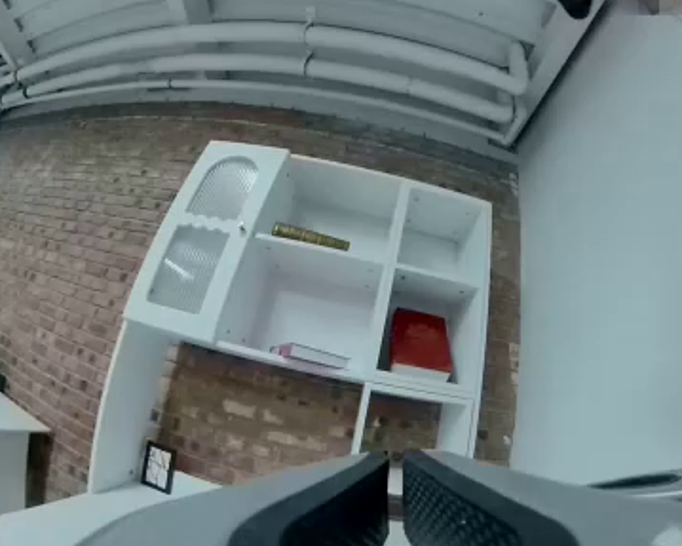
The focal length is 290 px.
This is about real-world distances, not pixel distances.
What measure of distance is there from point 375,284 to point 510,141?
42.25 inches

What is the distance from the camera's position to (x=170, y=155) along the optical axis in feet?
4.647

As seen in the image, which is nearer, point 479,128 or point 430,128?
point 479,128

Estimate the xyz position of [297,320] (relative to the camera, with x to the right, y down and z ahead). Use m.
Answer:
(-0.152, 0.161, 0.987)

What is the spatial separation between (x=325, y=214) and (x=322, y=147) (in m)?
0.465

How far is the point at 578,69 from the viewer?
879 millimetres

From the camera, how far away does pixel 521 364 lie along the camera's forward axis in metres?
0.965

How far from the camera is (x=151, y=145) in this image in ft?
4.771

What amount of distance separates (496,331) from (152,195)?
168.2cm

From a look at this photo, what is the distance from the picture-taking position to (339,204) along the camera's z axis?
1133 mm

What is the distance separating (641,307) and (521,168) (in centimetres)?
112.8

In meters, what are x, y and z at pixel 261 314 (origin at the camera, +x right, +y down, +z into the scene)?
(-0.279, 0.141, 0.997)

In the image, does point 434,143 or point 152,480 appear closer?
point 152,480

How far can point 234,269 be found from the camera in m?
0.787

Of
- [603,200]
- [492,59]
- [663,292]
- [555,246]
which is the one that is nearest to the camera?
[663,292]

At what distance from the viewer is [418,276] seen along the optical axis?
0.811 m

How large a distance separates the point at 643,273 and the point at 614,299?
0.116 m

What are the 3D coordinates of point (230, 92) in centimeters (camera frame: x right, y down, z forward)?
(-66.6, -104.9, 156.1)

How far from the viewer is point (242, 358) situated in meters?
1.008

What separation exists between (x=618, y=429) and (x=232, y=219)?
1.210m

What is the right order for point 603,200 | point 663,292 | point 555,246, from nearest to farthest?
point 663,292
point 603,200
point 555,246

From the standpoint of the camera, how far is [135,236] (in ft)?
4.013

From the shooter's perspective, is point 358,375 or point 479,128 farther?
point 479,128
